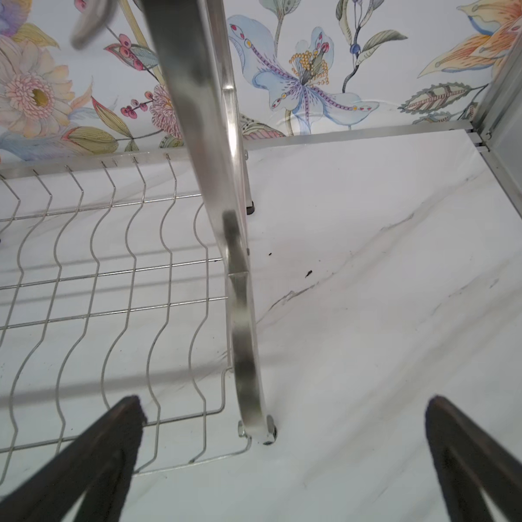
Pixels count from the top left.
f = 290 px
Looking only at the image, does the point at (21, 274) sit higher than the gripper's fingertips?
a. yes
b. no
a.
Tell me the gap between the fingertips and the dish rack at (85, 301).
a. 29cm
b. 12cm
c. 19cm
a.
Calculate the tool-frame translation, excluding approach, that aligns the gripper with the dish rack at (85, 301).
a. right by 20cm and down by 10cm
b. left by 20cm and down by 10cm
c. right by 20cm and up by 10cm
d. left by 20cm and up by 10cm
b.
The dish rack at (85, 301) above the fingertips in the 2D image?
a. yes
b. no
a.
